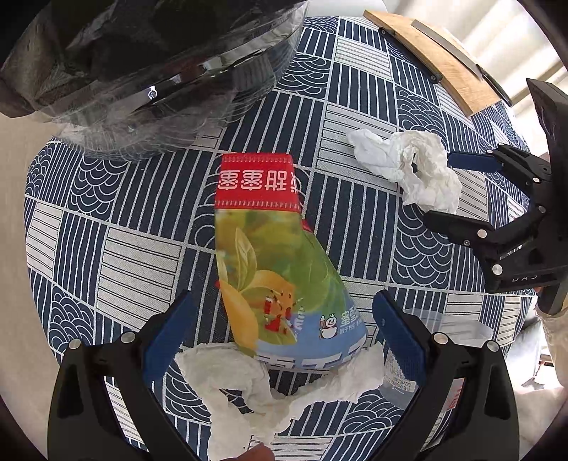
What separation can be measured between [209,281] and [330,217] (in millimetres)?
93

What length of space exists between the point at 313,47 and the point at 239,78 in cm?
15.0

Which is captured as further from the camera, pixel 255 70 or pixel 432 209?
pixel 432 209

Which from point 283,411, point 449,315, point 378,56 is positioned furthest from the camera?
point 378,56

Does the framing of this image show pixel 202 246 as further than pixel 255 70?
Yes

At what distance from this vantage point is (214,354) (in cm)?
11.6

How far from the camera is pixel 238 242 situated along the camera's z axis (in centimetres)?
9.8

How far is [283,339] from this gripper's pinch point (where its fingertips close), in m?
0.035

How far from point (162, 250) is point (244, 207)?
0.081m

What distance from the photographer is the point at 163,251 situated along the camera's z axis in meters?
0.135

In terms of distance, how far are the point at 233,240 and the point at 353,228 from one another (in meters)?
0.089

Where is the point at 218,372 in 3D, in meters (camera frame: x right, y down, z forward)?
(-0.038, 0.084, 0.105)

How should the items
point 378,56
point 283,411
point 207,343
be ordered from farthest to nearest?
1. point 378,56
2. point 207,343
3. point 283,411

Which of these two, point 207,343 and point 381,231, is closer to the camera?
point 207,343

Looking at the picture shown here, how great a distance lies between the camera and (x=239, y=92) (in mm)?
122

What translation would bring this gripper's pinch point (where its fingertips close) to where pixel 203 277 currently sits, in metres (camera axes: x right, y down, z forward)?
(-0.053, -0.004, 0.005)

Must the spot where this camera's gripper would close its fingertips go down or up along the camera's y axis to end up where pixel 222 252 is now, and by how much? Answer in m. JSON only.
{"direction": "up", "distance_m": 0.024}

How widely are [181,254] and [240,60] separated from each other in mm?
126

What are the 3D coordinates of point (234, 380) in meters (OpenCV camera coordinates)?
(-0.029, 0.090, 0.106)

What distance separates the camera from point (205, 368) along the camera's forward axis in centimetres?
10.4

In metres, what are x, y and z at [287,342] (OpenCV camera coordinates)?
(0.002, 0.057, 0.102)

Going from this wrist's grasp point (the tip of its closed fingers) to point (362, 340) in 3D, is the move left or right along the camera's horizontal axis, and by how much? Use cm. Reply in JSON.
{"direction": "right", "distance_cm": 4.9}

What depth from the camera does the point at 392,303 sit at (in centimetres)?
9.0

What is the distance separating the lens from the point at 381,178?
160mm

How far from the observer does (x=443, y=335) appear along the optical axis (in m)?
0.062

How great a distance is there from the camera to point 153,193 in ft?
0.460

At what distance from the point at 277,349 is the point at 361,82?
0.242 metres
